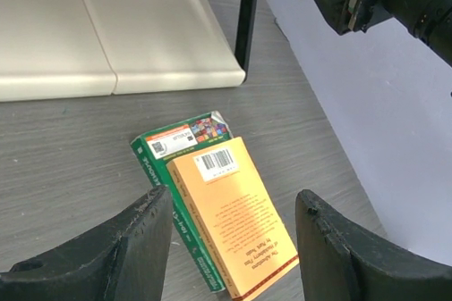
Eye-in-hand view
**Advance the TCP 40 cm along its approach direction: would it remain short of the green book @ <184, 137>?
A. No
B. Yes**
A.

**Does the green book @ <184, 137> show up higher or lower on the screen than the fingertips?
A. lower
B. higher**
B.

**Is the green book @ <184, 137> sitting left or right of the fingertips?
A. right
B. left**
B.

